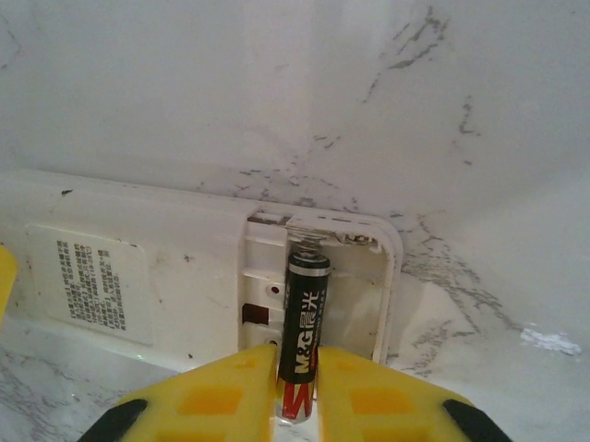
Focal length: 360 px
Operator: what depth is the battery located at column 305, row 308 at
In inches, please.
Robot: 3.3
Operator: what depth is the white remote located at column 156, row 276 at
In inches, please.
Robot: 3.7
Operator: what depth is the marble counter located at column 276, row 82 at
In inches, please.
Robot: 3.5
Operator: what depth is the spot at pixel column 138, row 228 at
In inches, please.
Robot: 3.6
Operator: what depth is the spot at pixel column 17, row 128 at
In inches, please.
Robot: 4.7
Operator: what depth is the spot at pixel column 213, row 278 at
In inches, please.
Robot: 3.5
